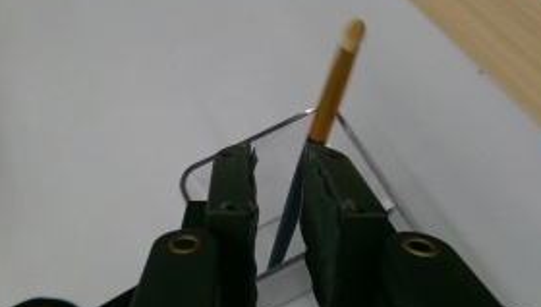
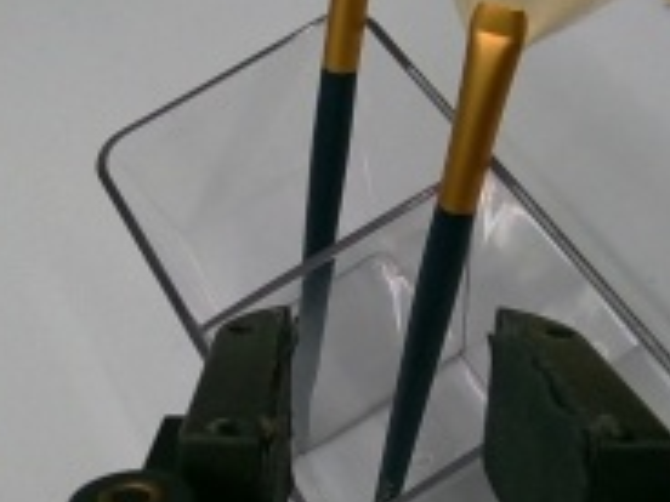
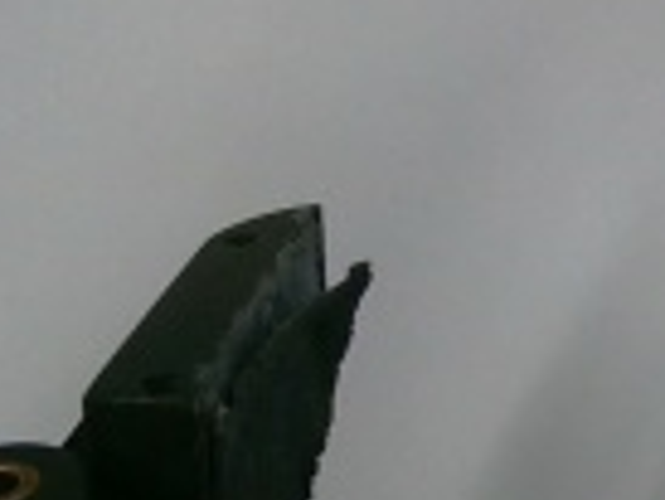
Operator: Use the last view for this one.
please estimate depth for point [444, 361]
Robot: 196mm
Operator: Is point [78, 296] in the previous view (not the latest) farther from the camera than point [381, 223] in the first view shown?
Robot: yes
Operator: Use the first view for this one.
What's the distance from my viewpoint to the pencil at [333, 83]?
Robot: 139mm
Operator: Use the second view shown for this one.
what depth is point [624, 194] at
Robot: 250mm
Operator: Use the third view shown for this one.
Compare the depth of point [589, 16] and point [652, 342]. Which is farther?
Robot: point [589, 16]
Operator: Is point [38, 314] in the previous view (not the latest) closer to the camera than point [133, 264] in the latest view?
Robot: no
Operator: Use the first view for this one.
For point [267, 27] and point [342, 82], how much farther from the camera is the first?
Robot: 157mm
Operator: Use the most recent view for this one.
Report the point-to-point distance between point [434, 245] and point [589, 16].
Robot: 68mm
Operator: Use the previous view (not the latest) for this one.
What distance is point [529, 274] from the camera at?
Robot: 150mm
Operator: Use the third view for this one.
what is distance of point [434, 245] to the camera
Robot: 208mm
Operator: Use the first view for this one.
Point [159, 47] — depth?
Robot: 294mm
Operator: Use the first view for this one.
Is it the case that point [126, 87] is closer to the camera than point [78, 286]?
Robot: no
